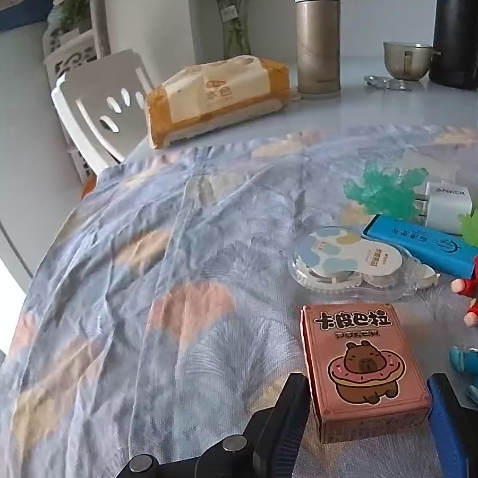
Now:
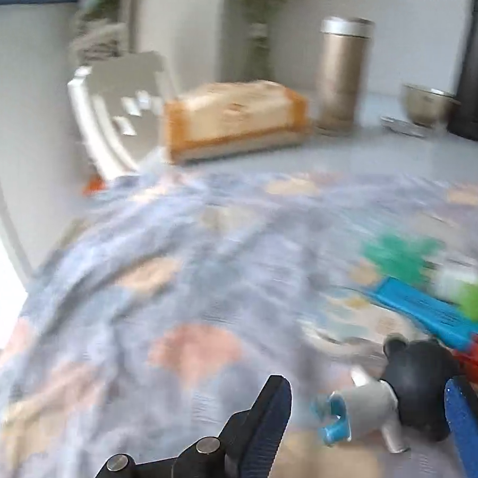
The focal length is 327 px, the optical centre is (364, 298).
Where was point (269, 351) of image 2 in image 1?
[259, 297]
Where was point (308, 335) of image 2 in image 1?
[297, 275]
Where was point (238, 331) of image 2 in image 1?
[229, 283]
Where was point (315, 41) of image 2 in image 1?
[289, 14]
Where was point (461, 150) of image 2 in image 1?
[448, 99]
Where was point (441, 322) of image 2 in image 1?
[438, 250]
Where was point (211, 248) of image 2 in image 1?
[201, 213]
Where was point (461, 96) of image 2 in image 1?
[441, 47]
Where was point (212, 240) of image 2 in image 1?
[202, 206]
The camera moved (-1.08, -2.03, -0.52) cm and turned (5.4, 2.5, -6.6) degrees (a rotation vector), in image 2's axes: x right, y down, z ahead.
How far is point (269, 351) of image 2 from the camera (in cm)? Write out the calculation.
Match in image 1: (259, 297)
Lens distortion: too large to triangulate
Estimated depth ≈ 17.0 cm
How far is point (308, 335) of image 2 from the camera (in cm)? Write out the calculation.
Match in image 1: (297, 275)
Lens distortion: small
With the camera's turn undone = (297, 275) rotated by (-5.4, -2.5, 6.6) degrees = (284, 297)
Parallax in y = 297 − 335 = -38 px
Pixels from centre = 297 − 298 = -1 px
Depth = (focal length × move down − pixels from centre × move ahead) ÷ parallax = (327 × (-2.03) − (-1) × (-0.52)) ÷ (-38) = (-663.81 − 0.52) ÷ (-38) = -664.33 ÷ (-38) = 17.5 cm
